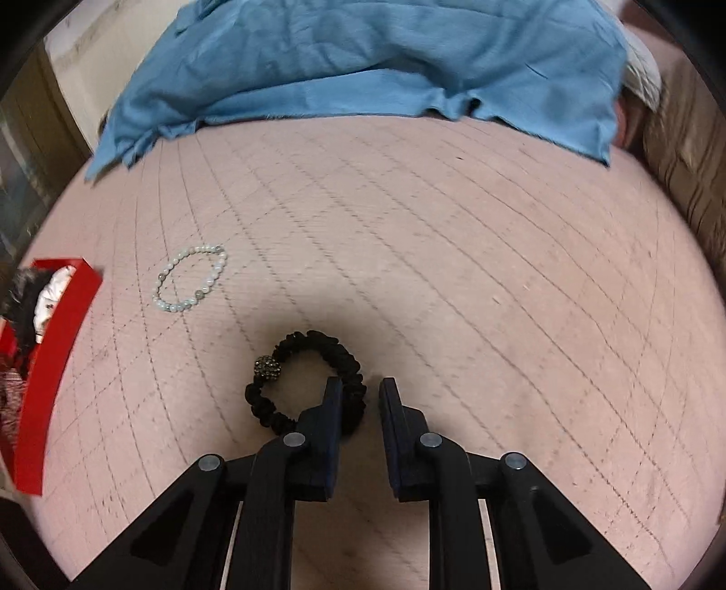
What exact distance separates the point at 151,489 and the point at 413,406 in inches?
6.21

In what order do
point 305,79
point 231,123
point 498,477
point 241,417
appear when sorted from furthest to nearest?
point 231,123 > point 305,79 > point 241,417 > point 498,477

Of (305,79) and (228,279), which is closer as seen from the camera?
(228,279)

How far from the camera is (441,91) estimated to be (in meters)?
0.278

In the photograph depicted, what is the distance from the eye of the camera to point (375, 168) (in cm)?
21.2

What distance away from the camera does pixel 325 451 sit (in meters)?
0.074

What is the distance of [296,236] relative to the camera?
18.1cm

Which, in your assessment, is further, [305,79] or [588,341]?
[305,79]

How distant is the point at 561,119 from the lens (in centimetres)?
23.6

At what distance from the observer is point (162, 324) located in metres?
0.156

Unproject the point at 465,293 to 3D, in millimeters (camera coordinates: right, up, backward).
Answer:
(61, 11, -151)

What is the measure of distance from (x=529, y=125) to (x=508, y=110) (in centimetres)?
3.7

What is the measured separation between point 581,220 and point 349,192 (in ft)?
0.655

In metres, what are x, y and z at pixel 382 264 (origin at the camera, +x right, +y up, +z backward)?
(0.014, 0.029, -0.164)

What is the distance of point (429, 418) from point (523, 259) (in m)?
0.119

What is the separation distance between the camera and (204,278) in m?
0.171

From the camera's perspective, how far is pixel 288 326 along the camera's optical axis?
0.150m

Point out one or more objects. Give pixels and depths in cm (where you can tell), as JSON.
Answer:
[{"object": "pink quilted bed", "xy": [454, 254], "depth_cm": 16.4}, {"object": "red tray", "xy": [50, 363]}, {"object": "black scrunchie", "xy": [305, 381], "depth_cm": 13.4}, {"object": "pale bead bracelet", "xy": [191, 279]}]
